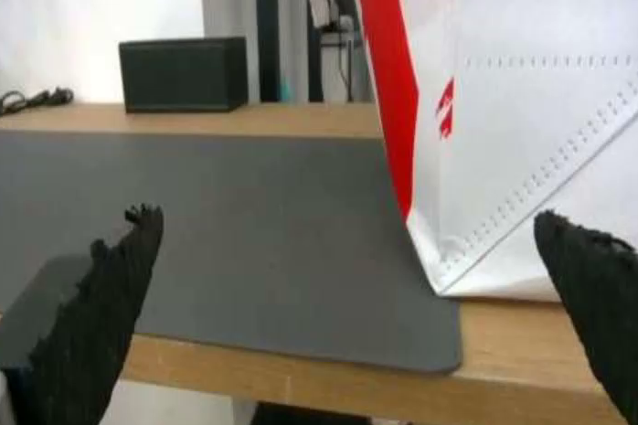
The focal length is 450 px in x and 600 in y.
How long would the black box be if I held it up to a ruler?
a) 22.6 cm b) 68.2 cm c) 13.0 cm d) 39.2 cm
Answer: a
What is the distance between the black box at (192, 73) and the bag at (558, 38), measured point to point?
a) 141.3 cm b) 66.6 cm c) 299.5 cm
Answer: b
